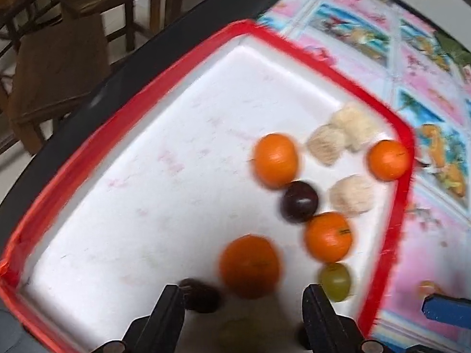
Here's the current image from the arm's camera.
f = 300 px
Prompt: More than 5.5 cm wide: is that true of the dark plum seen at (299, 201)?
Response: No.

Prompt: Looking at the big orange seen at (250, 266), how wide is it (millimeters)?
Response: 34 mm.

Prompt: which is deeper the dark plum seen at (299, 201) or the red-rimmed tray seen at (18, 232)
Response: The dark plum.

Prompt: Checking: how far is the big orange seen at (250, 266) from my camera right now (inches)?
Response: 6.1 in.

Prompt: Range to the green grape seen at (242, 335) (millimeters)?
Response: 150 mm.

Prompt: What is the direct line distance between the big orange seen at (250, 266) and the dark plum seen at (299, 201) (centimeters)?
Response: 5.8 cm.

